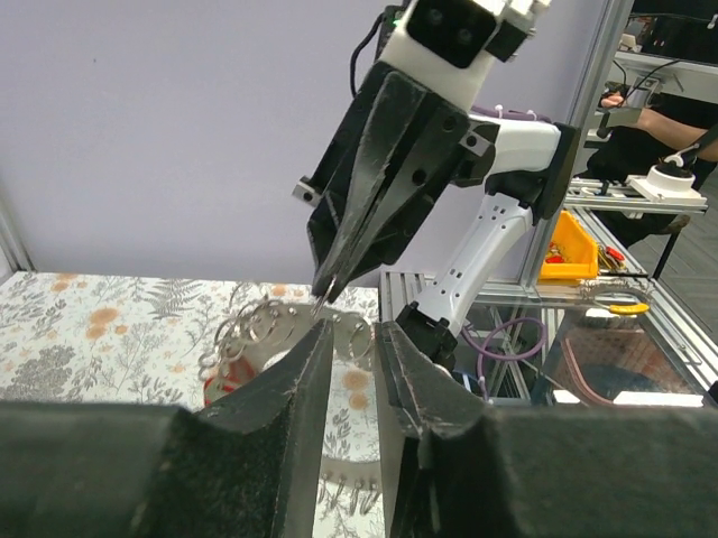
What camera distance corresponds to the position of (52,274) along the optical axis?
0.840 m

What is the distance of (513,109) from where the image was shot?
2.333 feet

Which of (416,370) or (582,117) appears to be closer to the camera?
(416,370)

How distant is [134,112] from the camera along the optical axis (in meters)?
0.720

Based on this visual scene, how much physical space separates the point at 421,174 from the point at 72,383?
63.3 cm

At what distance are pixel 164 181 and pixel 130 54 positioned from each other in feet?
0.686

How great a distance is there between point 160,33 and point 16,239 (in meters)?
0.516

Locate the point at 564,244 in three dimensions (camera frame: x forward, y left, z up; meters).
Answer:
(0.974, -0.456, 0.067)

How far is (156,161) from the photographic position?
76.8 cm

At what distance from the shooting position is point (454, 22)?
21.7cm

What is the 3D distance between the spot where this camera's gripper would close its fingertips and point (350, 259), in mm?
64

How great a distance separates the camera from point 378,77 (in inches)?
9.17

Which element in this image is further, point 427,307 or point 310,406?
point 427,307

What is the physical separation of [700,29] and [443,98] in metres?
0.820

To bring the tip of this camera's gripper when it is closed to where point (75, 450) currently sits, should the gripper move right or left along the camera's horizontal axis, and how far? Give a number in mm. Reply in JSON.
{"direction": "left", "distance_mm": 17}

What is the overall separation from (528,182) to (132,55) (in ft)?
2.041

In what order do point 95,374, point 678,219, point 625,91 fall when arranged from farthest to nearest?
1. point 678,219
2. point 625,91
3. point 95,374

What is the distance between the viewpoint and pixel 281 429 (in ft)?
0.208

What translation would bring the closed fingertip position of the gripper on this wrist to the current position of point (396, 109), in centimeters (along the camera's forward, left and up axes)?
(7.7, -2.2, 10.5)

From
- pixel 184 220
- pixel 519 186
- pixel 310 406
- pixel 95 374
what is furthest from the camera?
pixel 184 220

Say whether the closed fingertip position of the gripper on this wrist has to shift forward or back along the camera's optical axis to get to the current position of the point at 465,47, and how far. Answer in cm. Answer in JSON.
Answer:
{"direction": "forward", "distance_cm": 7.5}

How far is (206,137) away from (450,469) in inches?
31.07

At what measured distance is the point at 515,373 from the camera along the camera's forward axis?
693 millimetres

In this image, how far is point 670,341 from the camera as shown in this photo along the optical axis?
2.544 feet

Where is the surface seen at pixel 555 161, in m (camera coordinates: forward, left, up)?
(0.534, -0.239, 0.139)

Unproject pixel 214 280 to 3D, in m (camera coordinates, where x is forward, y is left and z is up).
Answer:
(0.850, 0.287, -0.012)

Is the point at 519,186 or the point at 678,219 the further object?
the point at 678,219
